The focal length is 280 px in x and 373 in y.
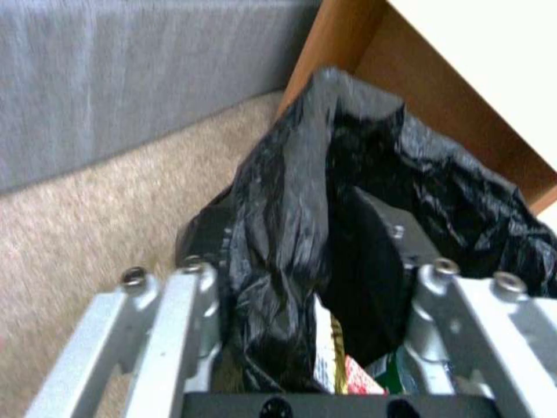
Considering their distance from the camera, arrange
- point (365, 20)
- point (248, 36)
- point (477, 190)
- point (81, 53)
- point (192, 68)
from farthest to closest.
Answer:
point (365, 20) > point (248, 36) > point (192, 68) > point (81, 53) > point (477, 190)

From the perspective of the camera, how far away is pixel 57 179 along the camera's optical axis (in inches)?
13.44

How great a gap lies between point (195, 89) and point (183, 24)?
0.096 metres

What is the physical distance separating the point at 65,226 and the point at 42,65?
0.141 meters

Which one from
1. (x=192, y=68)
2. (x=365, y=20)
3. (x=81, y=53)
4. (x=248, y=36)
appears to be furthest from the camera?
(x=365, y=20)

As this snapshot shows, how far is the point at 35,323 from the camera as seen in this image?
11.17 inches

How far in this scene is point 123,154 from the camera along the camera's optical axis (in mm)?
402

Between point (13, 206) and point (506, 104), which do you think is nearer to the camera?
point (13, 206)

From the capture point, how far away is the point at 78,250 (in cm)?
32.9

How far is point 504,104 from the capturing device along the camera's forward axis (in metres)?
0.366

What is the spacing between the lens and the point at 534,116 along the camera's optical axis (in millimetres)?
353

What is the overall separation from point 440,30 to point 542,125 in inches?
6.12

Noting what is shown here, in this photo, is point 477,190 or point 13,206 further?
point 13,206

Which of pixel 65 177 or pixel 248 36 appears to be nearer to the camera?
pixel 65 177

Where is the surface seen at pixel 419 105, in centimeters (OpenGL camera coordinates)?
(35.6, 19.0, -70.4)

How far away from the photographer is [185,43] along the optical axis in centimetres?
37.7

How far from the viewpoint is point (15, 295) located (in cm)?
28.5

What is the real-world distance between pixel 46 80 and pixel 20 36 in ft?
0.124

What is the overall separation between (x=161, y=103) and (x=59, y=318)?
0.236 meters

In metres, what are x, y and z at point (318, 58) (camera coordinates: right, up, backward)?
(0.082, 0.222, -0.563)

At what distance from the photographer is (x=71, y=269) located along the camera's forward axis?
0.319m

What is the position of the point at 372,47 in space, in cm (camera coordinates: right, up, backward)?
(24.4, 30.7, -72.4)

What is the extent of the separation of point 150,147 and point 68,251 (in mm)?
159
